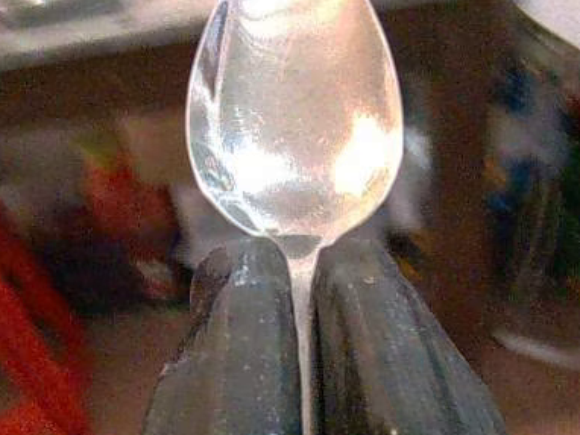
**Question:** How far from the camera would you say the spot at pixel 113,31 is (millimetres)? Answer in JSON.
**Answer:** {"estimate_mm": 589}

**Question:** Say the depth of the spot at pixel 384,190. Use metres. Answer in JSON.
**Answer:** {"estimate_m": 0.114}

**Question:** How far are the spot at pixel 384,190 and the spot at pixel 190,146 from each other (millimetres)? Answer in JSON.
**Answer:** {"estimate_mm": 37}

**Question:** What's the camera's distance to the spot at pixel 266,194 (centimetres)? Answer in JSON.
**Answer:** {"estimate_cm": 11.4}

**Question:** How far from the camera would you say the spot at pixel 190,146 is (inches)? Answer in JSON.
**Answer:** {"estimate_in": 4.5}

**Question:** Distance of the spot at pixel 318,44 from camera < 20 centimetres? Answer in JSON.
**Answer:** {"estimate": true}

